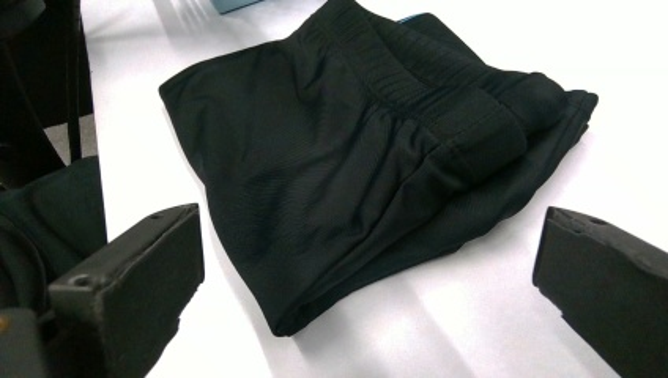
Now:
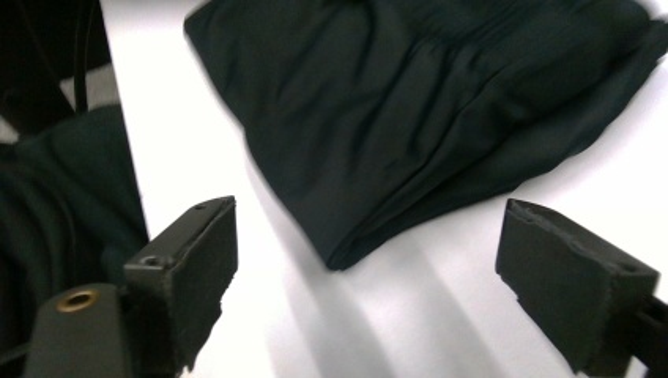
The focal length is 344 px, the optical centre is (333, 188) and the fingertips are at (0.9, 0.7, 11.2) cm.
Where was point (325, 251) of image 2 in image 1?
[272, 319]
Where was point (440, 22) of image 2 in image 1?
[387, 91]
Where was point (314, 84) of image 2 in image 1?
[273, 149]
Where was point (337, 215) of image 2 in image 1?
[284, 283]
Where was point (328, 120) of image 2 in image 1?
[282, 188]
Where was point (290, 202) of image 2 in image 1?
[244, 268]
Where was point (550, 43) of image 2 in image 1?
[478, 122]
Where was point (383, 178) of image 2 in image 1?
[329, 247]
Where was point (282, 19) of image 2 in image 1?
[248, 86]
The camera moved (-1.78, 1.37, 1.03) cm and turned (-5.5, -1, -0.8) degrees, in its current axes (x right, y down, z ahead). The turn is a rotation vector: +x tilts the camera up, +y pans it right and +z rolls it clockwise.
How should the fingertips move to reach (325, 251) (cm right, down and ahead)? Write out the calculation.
Same point in image 1: (272, 319)
Lens distortion: small
With the camera's turn undone = (272, 319) rotated by (5.5, 1, 0.8) degrees = (278, 281)
Shift in x = 278 − 325 = -47 px
Pixels from centre = 278 − 333 = -55 px
Depth = (focal length × move right − pixels from centre × move ahead) ÷ shift = (344 × (-1.78) − (-55) × 1.03) ÷ (-47) = (-612.32 − (-56.65)) ÷ (-47) = -555.67 ÷ (-47) = 11.8 cm
Right of the camera = (x − centre x) × depth ÷ focal length = (325 − 333) × 11.8 ÷ 344 = -0.3 cm
Down from the camera = (y − centre y) × depth ÷ focal length = (251 − 188) × 11.8 ÷ 344 = 2.2 cm
From the fingertips = (right, down, depth) − fingertips = (-0.3, 2.2, 11.8) − (0.9, 0.7, 11.2) = (-1.2, 1.5, 0.6) cm
Is that point where the fingertips would close? maybe
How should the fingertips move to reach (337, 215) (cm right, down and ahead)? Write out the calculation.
Same point in image 1: (284, 283)
Lens distortion: small
With the camera's turn undone = (284, 283) rotated by (5.5, 1, 0.8) degrees = (290, 247)
Shift in x = 290 − 337 = -47 px
Pixels from centre = 290 − 333 = -43 px
Depth = (focal length × move right − pixels from centre × move ahead) ÷ shift = (344 × (-1.78) − (-43) × 1.03) ÷ (-47) = (-612.32 − (-44.29)) ÷ (-47) = -568.03 ÷ (-47) = 12.1 cm
Right of the camera = (x − centre x) × depth ÷ focal length = (337 − 333) × 12.1 ÷ 344 = 0.1 cm
Down from the camera = (y − centre y) × depth ÷ focal length = (215 − 188) × 12.1 ÷ 344 = 0.9 cm
From the fingertips = (right, down, depth) − fingertips = (0.1, 0.9, 12.1) − (0.9, 0.7, 11.2) = (-0.8, 0.2, 0.9) cm
Is that point where the fingertips would close? maybe
